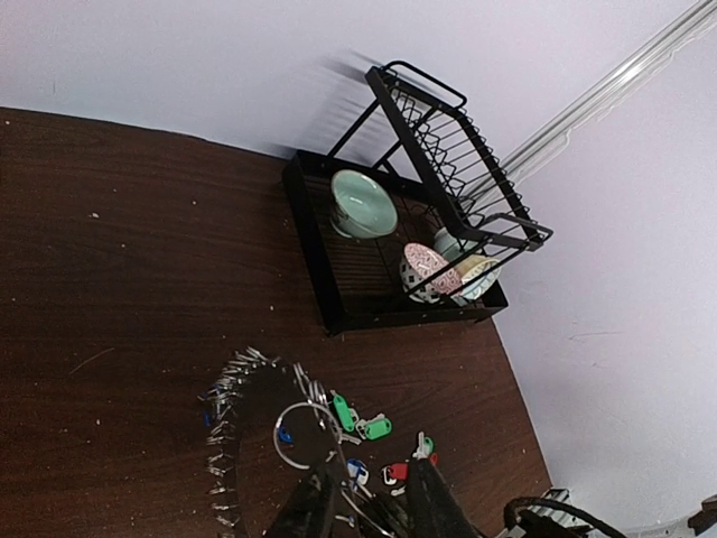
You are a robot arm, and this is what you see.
| jaw tip to the green-tagged key seen at x=340, y=402 distance (centimeters) | 37.1 |
